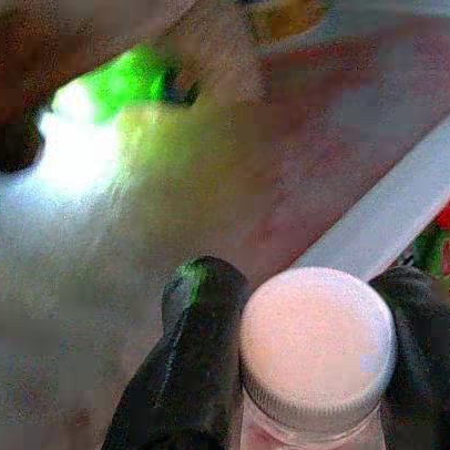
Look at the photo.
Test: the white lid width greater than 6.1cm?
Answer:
No.
